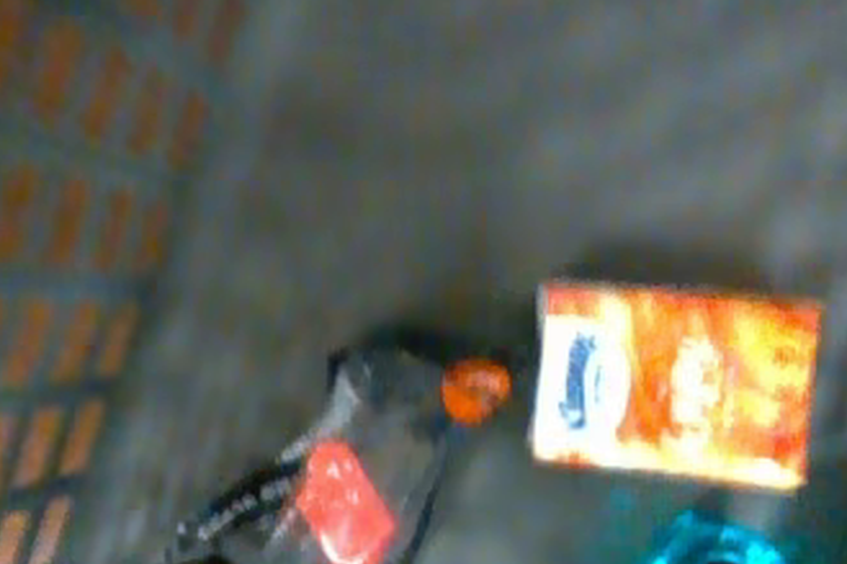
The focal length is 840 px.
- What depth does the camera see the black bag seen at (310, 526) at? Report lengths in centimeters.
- 26.0 centimeters
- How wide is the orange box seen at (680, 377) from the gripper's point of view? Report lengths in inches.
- 2.9 inches
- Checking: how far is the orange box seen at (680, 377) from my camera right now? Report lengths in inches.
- 9.2 inches
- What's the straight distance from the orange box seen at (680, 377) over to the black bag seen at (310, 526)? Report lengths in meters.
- 0.118 meters
